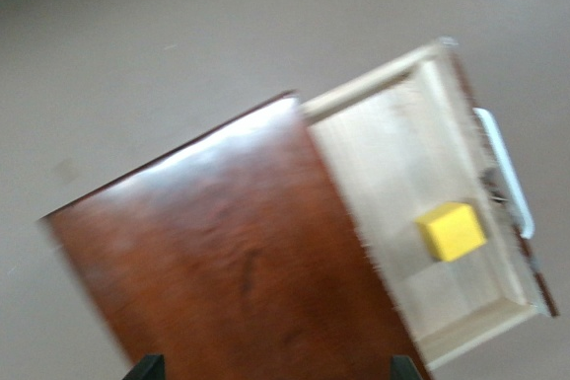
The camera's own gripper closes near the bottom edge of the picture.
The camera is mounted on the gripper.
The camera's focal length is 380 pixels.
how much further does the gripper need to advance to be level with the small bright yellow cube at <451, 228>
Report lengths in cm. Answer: 25.8 cm
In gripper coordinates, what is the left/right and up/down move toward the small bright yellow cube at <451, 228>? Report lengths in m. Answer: right 0.174 m, up 0.031 m
